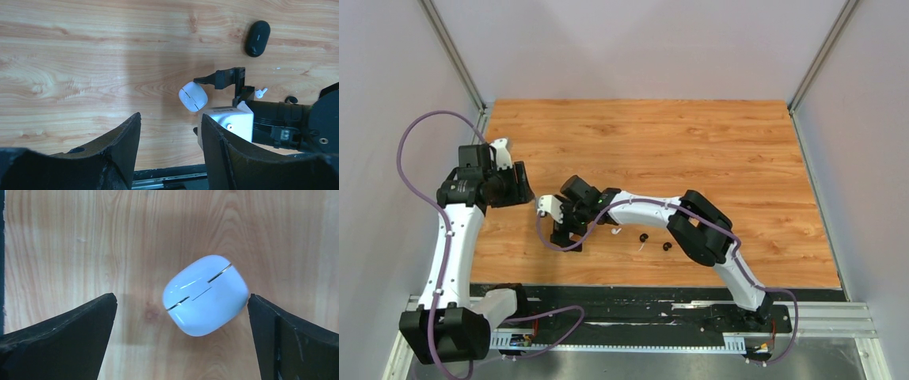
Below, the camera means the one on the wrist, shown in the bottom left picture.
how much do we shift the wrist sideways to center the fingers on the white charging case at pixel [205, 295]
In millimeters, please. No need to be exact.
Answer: right: 16 mm
